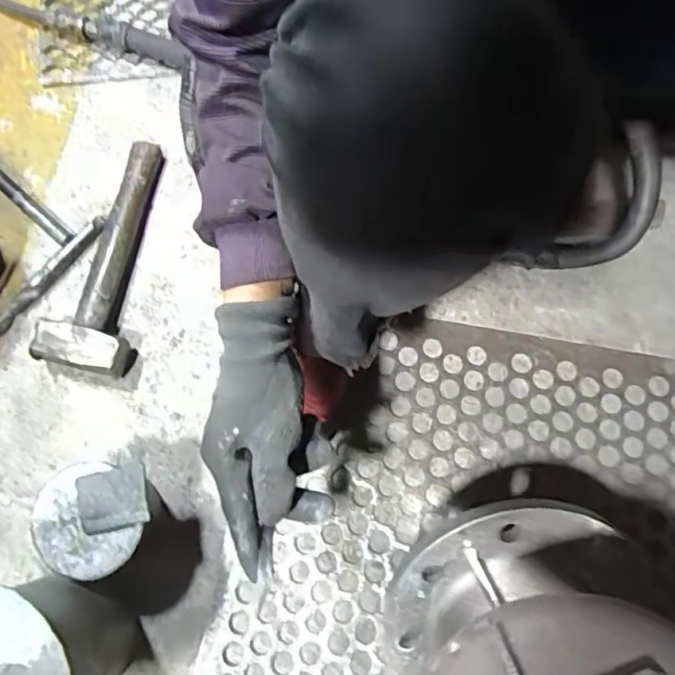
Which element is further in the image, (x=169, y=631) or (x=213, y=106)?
(x=169, y=631)

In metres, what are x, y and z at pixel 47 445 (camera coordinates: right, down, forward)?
(-0.294, 0.109, 0.565)

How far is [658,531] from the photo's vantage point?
572 millimetres

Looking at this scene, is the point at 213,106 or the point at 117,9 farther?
the point at 117,9

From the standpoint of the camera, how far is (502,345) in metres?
0.611

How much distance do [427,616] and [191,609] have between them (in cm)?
22.0

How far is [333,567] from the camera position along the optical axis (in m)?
0.550

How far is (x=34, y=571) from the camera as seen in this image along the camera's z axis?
0.531 metres

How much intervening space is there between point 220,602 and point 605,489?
38.7cm

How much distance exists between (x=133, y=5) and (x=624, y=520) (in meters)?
0.792

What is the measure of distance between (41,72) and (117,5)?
0.420 ft

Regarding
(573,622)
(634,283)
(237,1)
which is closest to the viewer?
(237,1)

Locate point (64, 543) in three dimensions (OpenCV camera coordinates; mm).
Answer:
(-224, 169, 460)

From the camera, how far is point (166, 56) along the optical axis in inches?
26.03

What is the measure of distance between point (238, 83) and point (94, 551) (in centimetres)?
37.8

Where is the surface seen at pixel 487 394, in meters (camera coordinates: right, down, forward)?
(0.152, 0.058, 0.598)

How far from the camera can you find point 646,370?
0.608 metres

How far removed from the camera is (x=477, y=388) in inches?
23.62

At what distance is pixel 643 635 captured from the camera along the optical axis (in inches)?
12.30

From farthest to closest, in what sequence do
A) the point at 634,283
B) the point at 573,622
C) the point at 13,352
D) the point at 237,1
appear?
the point at 634,283
the point at 13,352
the point at 573,622
the point at 237,1

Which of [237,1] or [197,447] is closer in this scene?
[237,1]

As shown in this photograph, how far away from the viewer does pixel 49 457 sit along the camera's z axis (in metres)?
0.560

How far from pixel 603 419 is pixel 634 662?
0.331m
